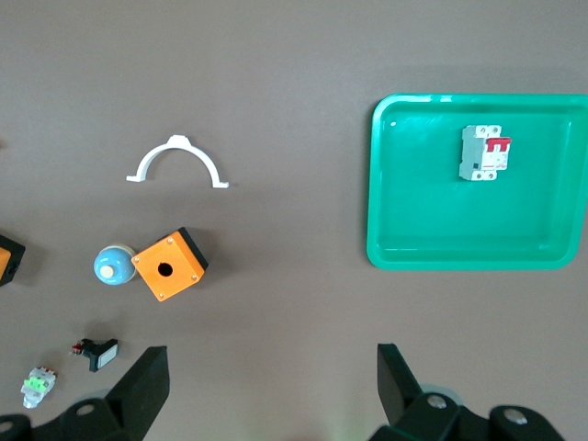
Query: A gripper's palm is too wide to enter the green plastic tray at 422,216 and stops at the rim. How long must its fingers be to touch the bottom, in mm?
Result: 28
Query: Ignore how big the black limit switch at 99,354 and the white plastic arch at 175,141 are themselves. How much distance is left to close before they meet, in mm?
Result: 278
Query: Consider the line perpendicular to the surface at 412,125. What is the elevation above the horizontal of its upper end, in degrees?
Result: 90
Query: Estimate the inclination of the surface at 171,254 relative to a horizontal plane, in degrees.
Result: 2
